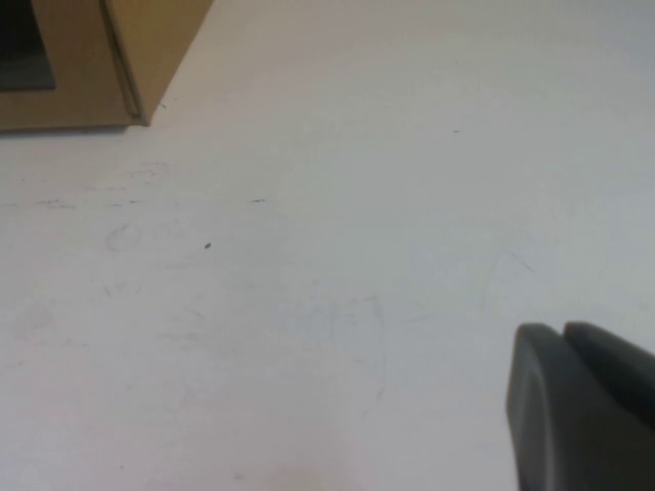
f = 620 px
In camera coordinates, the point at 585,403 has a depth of 0.071 m.
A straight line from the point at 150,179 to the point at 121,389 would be 0.163 m long.
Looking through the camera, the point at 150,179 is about 0.394 m away.
